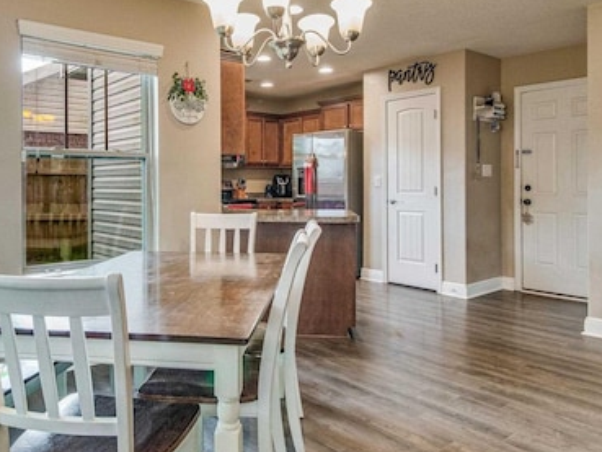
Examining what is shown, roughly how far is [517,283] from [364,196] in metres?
1.80

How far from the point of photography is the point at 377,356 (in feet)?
11.4

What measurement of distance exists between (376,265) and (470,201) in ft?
4.23

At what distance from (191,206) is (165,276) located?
1.58 metres

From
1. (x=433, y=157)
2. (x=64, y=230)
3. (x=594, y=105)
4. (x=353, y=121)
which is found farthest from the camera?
(x=353, y=121)

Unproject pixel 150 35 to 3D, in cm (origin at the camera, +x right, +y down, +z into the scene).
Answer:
(-103, -131, 333)

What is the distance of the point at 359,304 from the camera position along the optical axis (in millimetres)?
4871

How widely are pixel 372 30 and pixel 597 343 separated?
9.46ft

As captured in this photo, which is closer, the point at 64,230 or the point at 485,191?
the point at 64,230

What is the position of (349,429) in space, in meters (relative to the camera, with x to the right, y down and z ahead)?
(0.21, 0.93, 2.48)

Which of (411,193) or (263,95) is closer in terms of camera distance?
(411,193)

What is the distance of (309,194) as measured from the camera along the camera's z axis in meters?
6.09

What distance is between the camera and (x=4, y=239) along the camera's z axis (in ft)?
9.26

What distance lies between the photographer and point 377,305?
4.81 m

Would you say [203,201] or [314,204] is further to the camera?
[314,204]

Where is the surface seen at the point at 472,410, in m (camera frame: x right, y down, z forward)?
(0.84, 0.91, 2.73)

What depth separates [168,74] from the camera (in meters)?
3.46

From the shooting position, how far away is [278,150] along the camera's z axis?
729cm

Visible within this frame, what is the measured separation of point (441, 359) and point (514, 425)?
862 millimetres

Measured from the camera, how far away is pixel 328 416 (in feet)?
8.55

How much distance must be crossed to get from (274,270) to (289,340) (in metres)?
0.36

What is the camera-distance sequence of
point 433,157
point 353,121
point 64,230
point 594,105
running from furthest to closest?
1. point 353,121
2. point 433,157
3. point 594,105
4. point 64,230

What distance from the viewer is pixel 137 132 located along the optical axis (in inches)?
134
